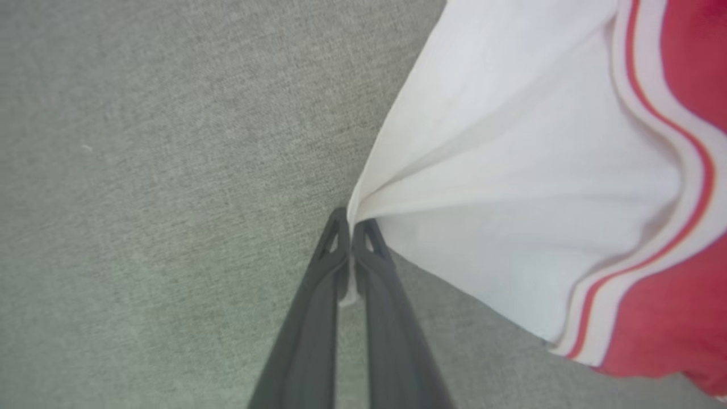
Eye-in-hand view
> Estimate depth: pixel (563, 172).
100 millimeters
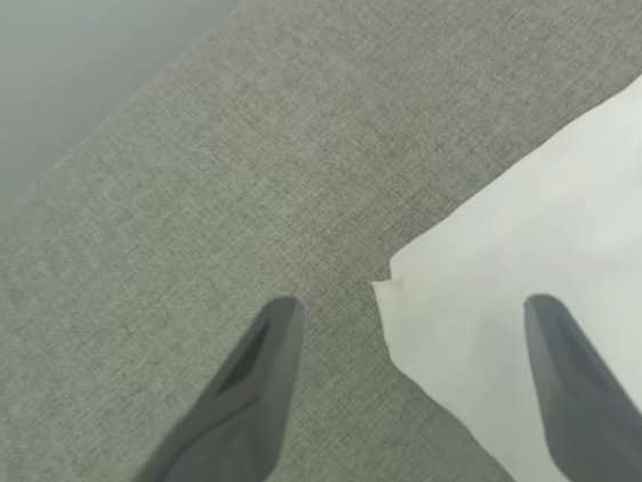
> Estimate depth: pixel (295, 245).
185 millimeters
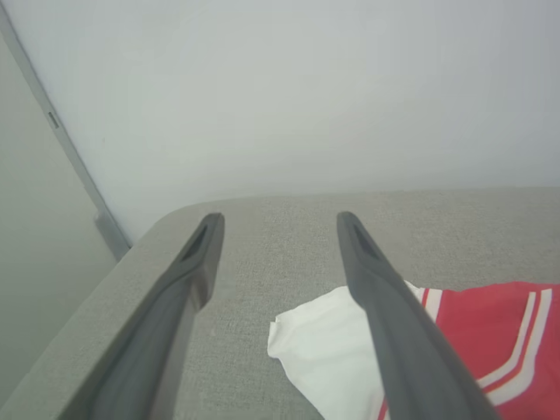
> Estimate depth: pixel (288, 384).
230 millimeters
